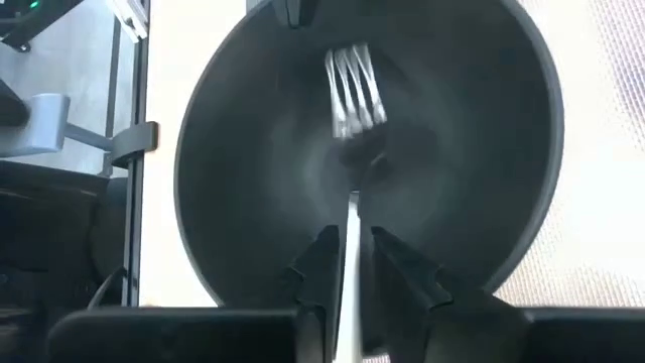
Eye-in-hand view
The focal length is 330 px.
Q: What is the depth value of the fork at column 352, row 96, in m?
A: 0.174 metres.
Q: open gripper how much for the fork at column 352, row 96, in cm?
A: 2.5 centimetres.
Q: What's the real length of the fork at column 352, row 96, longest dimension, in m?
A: 0.045 metres.
